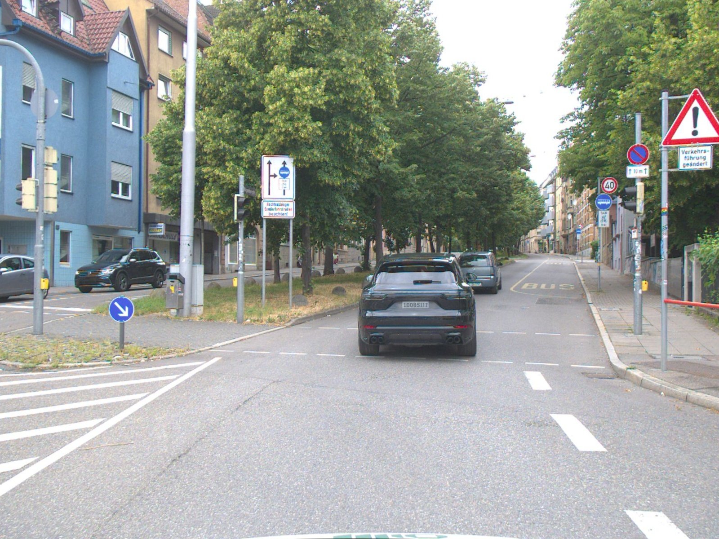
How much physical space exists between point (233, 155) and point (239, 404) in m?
12.5

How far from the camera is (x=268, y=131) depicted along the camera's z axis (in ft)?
65.2

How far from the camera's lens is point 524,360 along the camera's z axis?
459 inches

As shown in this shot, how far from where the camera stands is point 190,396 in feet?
27.7

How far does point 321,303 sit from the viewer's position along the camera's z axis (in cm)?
2131

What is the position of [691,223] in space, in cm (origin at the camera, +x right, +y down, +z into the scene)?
(1163, -154, 2552)

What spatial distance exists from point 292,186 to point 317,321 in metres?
3.63

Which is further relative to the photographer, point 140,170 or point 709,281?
point 140,170

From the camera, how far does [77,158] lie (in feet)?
110

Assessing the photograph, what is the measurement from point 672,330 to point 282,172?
1022cm

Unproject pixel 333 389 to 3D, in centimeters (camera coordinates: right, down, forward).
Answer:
(-33, 143, 911)

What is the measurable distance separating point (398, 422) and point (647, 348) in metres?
7.26

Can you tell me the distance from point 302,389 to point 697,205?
21335 millimetres

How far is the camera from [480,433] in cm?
685

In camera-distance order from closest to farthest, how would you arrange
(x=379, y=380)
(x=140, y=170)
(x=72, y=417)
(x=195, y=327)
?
(x=72, y=417)
(x=379, y=380)
(x=195, y=327)
(x=140, y=170)

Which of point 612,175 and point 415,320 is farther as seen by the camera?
point 612,175

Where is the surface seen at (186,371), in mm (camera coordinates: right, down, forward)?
(-2492, 1397, 10421)

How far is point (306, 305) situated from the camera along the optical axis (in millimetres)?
19861

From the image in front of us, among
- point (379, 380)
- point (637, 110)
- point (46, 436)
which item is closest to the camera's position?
point (46, 436)

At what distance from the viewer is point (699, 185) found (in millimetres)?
23822

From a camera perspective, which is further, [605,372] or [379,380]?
[605,372]

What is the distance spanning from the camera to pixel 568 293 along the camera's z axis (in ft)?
91.5

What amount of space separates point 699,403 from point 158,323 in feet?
40.0
